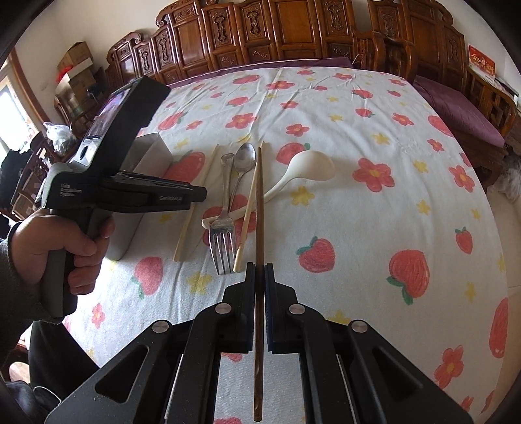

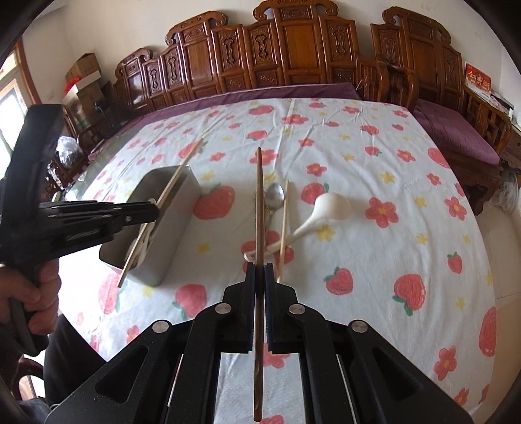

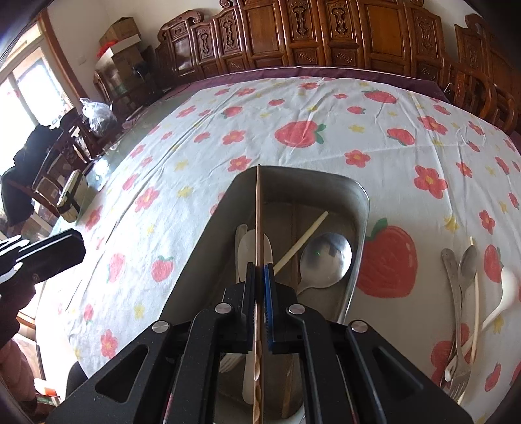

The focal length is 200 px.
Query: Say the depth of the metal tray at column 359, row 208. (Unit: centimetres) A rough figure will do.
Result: About 16 centimetres from the camera.
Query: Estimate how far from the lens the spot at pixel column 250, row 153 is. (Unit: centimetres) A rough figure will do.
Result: Approximately 29 centimetres.
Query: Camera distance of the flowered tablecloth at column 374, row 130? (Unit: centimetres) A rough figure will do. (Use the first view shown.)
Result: The flowered tablecloth at column 374, row 130 sits about 26 centimetres away.
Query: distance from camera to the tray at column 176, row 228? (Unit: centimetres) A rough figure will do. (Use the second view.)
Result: 29 centimetres, roughly.
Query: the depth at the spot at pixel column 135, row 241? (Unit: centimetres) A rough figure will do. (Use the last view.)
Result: Around 25 centimetres.
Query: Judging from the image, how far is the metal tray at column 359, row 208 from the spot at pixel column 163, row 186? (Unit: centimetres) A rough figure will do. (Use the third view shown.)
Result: The distance is about 30 centimetres.
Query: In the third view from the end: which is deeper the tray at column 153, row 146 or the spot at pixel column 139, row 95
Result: The tray at column 153, row 146, I'd say.
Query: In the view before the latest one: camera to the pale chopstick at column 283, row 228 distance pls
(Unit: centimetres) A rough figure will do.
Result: Close to 27 centimetres.
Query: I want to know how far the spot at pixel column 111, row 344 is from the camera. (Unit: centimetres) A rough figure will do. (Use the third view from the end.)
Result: 16 centimetres.
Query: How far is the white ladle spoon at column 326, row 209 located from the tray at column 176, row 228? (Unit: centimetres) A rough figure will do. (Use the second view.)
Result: About 22 centimetres.
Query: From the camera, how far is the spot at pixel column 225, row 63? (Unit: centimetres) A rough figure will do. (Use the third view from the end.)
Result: Maybe 101 centimetres.
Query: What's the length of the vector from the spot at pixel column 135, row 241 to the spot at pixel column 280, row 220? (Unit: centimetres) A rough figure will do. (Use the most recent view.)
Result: I get 21 centimetres.
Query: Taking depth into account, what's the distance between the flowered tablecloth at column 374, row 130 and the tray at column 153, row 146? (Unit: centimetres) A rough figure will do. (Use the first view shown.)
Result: It comes to 34 centimetres.
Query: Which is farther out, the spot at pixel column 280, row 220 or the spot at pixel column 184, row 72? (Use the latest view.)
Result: The farther one is the spot at pixel column 184, row 72.
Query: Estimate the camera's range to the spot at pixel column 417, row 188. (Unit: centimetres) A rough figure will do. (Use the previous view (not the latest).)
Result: Around 27 centimetres.
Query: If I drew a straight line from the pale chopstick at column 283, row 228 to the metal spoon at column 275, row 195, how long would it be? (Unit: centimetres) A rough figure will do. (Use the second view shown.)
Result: It's about 6 centimetres.
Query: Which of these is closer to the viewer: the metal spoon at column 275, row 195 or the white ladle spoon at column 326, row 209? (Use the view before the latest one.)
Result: the white ladle spoon
